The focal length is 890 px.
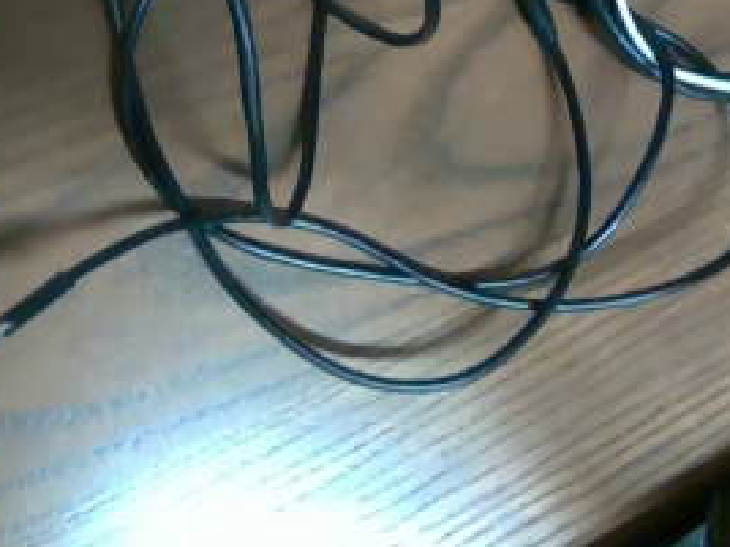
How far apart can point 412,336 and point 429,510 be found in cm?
6.3

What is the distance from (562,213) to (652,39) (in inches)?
3.14

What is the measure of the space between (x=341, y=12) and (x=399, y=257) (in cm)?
9.1

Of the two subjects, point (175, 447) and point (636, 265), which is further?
point (636, 265)

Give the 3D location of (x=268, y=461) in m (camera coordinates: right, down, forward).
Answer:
(-0.034, 0.065, 0.309)

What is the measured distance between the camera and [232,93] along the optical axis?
1.006 ft

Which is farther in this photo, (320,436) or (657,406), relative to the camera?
(657,406)

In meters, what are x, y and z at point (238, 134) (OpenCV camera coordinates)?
(-0.045, -0.049, 0.307)

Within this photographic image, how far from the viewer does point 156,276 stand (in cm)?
29.9

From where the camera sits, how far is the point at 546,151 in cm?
34.0

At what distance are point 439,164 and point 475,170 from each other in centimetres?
1.4

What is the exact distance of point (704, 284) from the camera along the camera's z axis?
14.11 inches

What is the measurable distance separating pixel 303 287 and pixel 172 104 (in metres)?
0.078

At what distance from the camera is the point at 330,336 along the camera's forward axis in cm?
31.6

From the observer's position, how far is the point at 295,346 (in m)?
0.310

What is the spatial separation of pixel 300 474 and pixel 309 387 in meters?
0.030

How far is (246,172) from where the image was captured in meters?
0.308

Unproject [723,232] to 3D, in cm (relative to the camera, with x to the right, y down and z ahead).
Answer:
(14.3, -1.7, 36.1)

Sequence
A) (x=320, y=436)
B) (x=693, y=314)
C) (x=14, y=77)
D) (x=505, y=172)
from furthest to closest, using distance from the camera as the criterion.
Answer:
(x=693, y=314)
(x=505, y=172)
(x=320, y=436)
(x=14, y=77)

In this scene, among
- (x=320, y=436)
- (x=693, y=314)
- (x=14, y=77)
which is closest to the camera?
(x=14, y=77)

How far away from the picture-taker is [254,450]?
0.308 meters

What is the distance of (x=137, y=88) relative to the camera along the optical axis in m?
0.295

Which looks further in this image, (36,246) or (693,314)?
(693,314)
